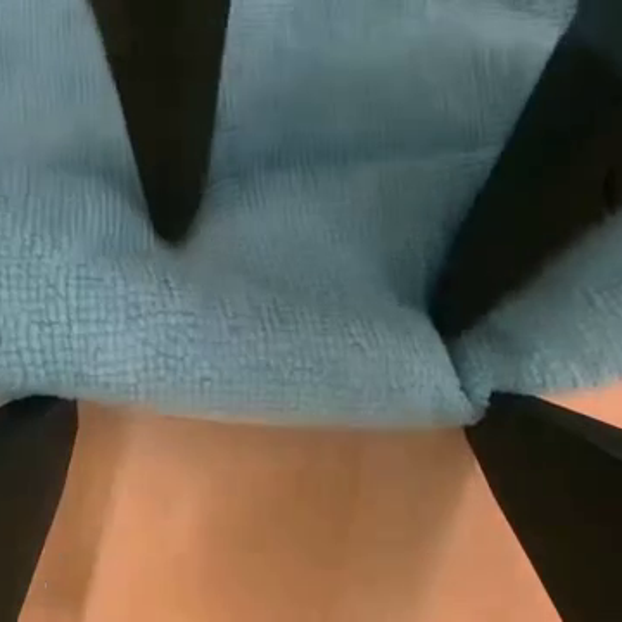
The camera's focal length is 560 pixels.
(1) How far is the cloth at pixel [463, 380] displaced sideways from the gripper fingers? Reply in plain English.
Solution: 3.0 cm right to line up with the cloth at pixel [463, 380].
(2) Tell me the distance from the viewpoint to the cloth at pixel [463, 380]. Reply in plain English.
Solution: About 10.1 cm from the camera.
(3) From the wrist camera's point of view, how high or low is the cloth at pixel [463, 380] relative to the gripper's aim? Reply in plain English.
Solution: Target offset 0.9 cm up.
